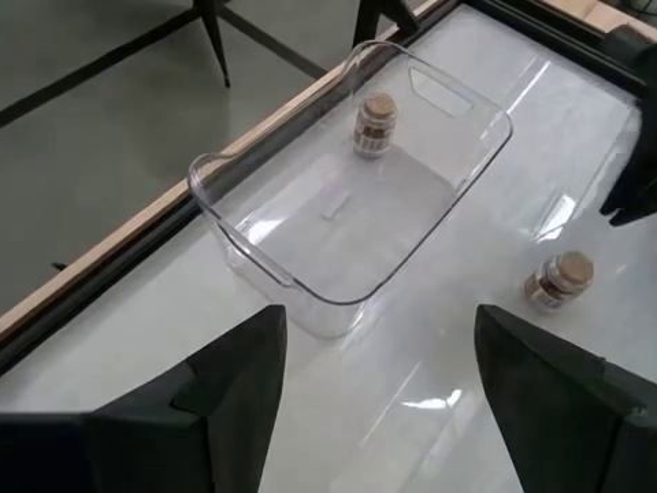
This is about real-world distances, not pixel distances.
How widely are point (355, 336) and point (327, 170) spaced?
0.188 metres

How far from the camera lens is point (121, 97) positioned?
1.731 meters

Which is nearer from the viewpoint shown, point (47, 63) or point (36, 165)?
point (36, 165)

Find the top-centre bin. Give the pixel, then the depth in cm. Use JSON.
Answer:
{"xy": [356, 206], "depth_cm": 46.4}

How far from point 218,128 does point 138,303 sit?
4.612 ft

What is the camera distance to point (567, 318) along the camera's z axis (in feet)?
1.366

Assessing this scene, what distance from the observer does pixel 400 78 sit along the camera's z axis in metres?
0.571

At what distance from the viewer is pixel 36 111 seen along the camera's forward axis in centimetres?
166.7

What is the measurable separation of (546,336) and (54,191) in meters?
1.714

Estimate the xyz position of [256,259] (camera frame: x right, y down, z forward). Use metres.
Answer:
(-0.067, 0.012, 0.417)

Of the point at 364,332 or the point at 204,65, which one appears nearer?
the point at 364,332

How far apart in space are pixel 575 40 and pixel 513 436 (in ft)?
2.358

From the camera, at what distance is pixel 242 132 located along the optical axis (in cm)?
167.8

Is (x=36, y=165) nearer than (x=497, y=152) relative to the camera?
No

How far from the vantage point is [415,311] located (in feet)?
1.342

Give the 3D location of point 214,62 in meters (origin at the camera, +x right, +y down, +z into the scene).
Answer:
(-0.475, -0.768, 1.868)

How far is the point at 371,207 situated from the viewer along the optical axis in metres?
0.464

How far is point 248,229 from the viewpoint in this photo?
44.0 cm
